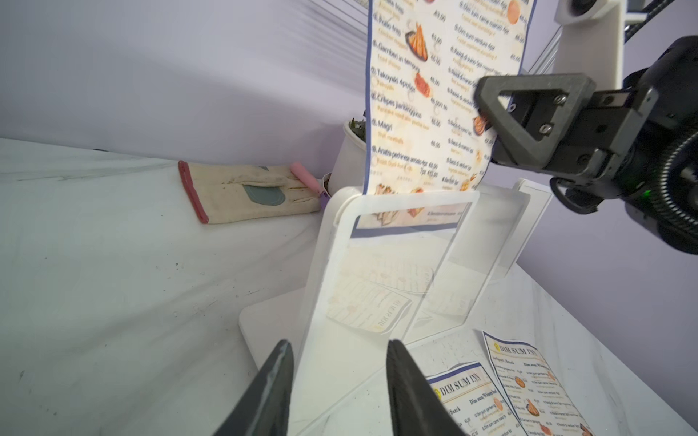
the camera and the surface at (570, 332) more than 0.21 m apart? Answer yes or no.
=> yes
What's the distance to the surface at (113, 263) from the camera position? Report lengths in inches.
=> 10.2 in
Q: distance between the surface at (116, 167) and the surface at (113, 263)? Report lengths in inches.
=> 6.8 in
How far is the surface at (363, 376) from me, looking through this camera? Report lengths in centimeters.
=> 26.7 cm
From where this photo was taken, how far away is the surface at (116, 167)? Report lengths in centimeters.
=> 35.8 cm
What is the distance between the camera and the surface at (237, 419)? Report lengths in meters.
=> 0.060 m
